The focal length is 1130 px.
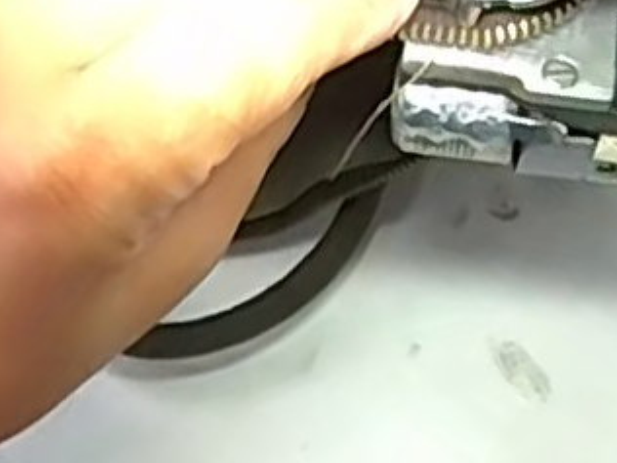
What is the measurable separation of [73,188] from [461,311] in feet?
0.671

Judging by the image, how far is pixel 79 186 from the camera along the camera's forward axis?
163 mm

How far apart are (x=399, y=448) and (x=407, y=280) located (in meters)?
0.051

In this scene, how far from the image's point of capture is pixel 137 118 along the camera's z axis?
168 mm

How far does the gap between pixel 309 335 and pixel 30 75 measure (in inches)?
7.64

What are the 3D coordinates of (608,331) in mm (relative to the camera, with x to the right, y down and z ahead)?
(91, 30, 343)

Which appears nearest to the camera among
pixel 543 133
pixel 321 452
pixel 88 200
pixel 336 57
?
pixel 88 200

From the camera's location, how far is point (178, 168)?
0.568 feet

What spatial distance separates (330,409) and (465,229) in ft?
0.234

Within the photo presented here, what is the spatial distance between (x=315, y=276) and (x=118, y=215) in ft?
0.523

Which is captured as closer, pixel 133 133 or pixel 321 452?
pixel 133 133

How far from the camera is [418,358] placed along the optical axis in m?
0.343

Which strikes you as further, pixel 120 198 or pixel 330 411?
pixel 330 411

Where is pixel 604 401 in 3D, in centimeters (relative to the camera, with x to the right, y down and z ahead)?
(8.7, 5.0, 33.5)

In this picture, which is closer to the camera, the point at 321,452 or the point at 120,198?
the point at 120,198

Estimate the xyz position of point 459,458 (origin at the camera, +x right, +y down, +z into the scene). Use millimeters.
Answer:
(44, 65, 332)

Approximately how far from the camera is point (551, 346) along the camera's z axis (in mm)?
342

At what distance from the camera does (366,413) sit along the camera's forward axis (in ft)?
1.105

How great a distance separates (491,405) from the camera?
337mm

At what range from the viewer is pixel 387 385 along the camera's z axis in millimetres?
339

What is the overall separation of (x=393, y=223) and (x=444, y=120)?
0.131 meters

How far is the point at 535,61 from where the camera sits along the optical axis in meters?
0.220

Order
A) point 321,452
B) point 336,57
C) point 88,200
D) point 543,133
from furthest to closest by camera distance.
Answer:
point 321,452 > point 543,133 > point 336,57 > point 88,200
